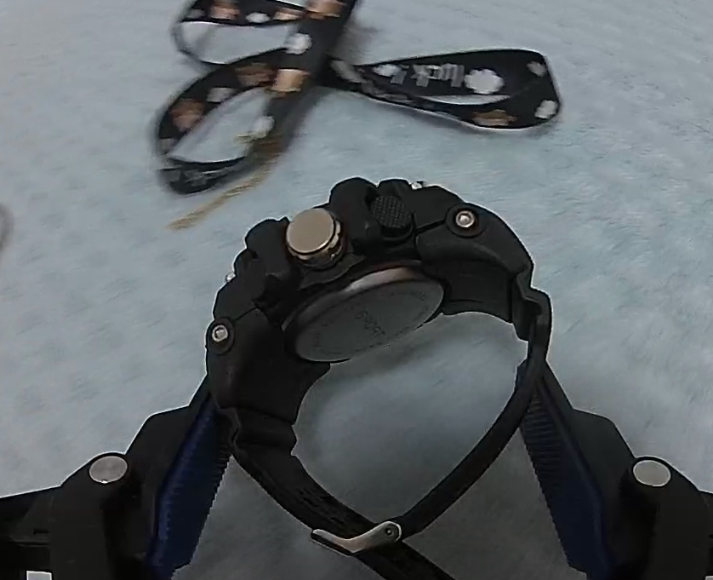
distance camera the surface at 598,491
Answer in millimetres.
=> 69 mm from the camera.
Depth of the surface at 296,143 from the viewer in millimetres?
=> Approximately 200 mm.
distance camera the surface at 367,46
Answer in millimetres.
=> The camera is 235 mm from the surface at 367,46.
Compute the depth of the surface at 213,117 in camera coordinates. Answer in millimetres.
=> Looks like 218 mm.
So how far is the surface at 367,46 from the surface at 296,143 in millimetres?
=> Roughly 76 mm.
